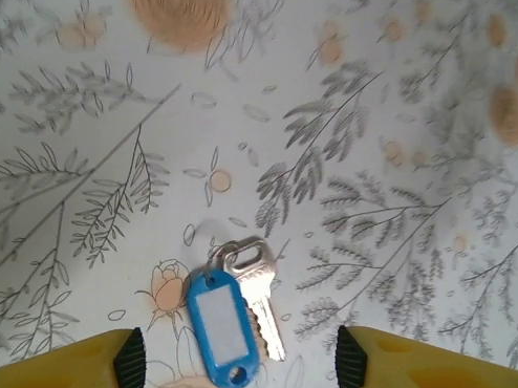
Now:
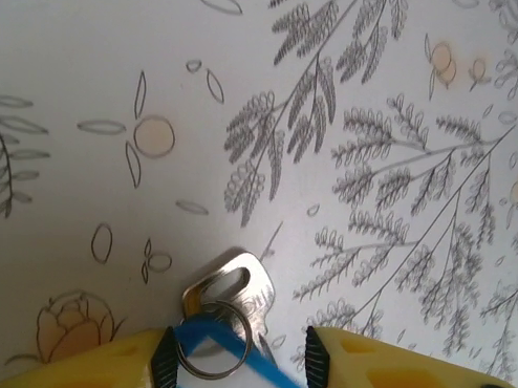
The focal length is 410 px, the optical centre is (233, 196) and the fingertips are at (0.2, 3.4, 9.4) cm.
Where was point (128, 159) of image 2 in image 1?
[206, 191]
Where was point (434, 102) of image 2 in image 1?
[388, 176]
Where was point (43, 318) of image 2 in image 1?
[155, 271]
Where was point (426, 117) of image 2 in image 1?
[383, 186]
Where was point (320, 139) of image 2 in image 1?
[313, 192]
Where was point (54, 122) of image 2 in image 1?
[172, 168]
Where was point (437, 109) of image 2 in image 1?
[391, 181]
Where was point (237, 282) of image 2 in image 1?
[254, 258]
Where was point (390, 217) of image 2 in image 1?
[361, 247]
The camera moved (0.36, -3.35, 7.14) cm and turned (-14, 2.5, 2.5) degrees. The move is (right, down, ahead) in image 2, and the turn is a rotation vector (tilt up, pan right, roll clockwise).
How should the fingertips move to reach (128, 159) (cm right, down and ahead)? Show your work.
Match in image 1: (206, 191)
Lens distortion: small
With the camera's turn undone = (206, 191) rotated by (14, -2.5, -2.5) degrees = (184, 90)
Disparity in y = 90 - 159 = -69 px
Pixels from centre = 90 - 196 = -106 px
Depth = (focal length * move down - pixels from centre * move ahead) / disparity = (410 * (-3.35) - (-106) * 7.14) / (-69) = (-1373.5 - (-756.84)) / (-69) = -616.66 / (-69) = 8.9 cm
Right of the camera = (x - centre x) * depth / focal length = (128 - 233) * 8.9 / 410 = -2.3 cm
Down from the camera = (y - centre y) * depth / focal length = (159 - 196) * 8.9 / 410 = -0.8 cm
From the fingertips = (right, down, depth) - fingertips = (-2.3, -0.8, 8.9) - (0.2, 3.4, 9.4) = (-2.5, -4.2, -0.5) cm
Would the fingertips close on that exact spot? no
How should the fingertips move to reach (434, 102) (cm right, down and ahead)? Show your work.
Match in image 1: (388, 176)
Lens distortion: small
With the camera's turn undone = (388, 176) rotated by (14, -2.5, -2.5) degrees = (371, 67)
Disparity in x = 371 - 434 = -63 px
Pixels from centre = 371 - 233 = 138 px
Depth = (focal length * move right - pixels from centre * move ahead) / disparity = (410 * 0.36 - 138 * 7.14) / (-63) = (147.6 - 985.32) / (-63) = -837.72 / (-63) = 13.3 cm
Right of the camera = (x - centre x) * depth / focal length = (434 - 233) * 13.3 / 410 = 6.5 cm
Down from the camera = (y - centre y) * depth / focal length = (102 - 196) * 13.3 / 410 = -3.0 cm
From the fingertips = (right, down, depth) - fingertips = (6.5, -3.0, 13.3) - (0.2, 3.4, 9.4) = (6.3, -6.4, 3.9) cm
Would the fingertips close on that exact spot? no
